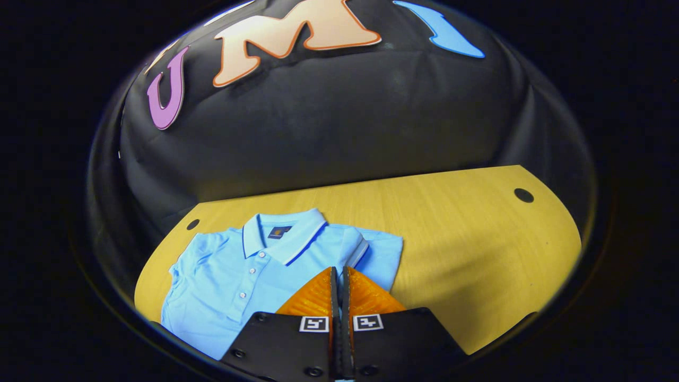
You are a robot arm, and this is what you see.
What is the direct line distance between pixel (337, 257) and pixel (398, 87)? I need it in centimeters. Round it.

Approx. 35cm.

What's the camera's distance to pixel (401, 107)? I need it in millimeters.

Approx. 278mm.

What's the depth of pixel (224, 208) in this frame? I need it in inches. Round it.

Approx. 17in.

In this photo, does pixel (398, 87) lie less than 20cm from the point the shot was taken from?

No.

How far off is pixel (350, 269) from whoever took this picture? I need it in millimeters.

Approx. 135mm.

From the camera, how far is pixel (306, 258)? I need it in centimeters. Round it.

Approx. 22cm.

